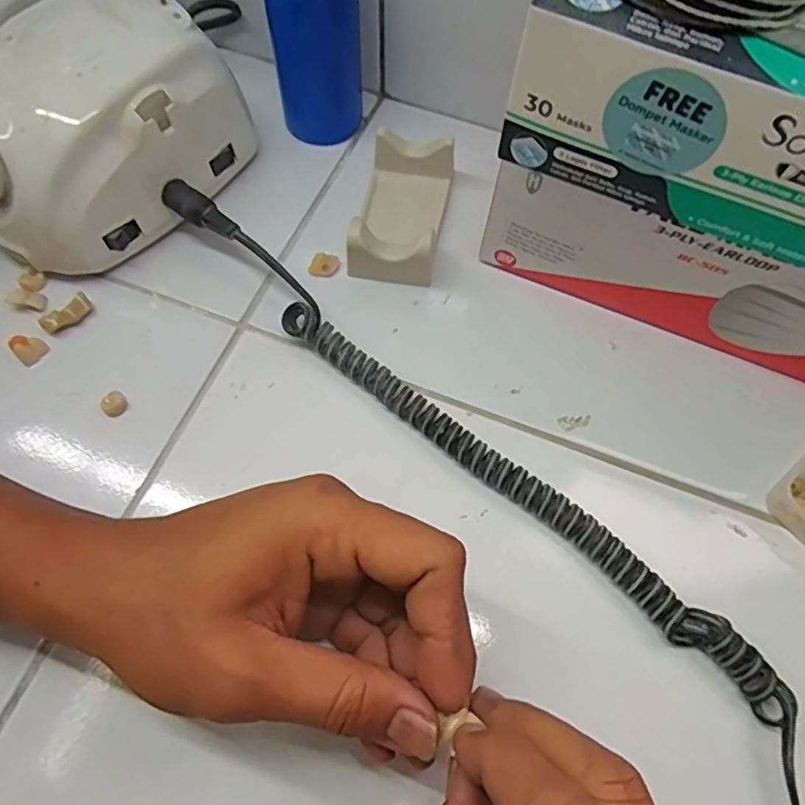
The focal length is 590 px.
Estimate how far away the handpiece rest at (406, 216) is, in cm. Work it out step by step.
Opposite edges: (416, 142), (386, 282)
Physical size ≈ 8.0 cm
Size in the image = √((416 - 386)² + (282 - 142)²) = 143 px
Depth = focal length · physical size / size in the image = 590 · 8.0 / 143 = 33.0 cm
